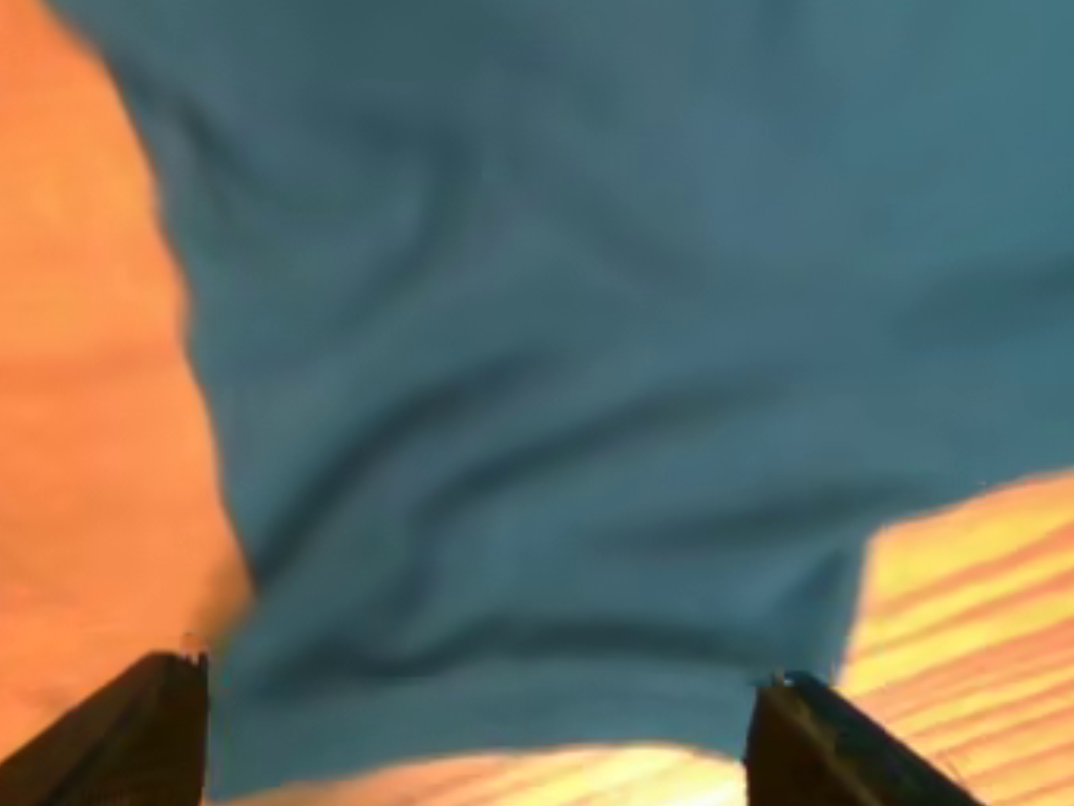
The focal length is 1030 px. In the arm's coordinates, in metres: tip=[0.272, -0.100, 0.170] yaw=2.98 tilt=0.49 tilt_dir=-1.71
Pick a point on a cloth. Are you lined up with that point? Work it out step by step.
Cloth: pixel (814, 152)
Where the gripper would land: (489, 501)
Offset right in the image ≈ 0.084 m
Offset up in the image ≈ 0.093 m
Image right, in the arm's axes = (cos(yaw), sin(yaw)) = (cos(2.98), sin(2.98)) = (-0.987, 0.161)
Image up, in the arm's axes = (-sin(yaw), cos(yaw)) = (-0.161, -0.987)
Move = offset right * image right + offset up * image up = 0.084 * (-0.987, 0.161) + 0.093 * (-0.161, -0.987) = (-0.098, -0.078) m
Goal = tip + move = (0.272, -0.100) + (-0.098, -0.078) = (0.174, -0.178) m
Distance to move = sqrt((-0.098)^2 + (-0.078)^2) = 0.125 m
Lined up (within 0.02 m)? 0.125 >= 0.02, so no
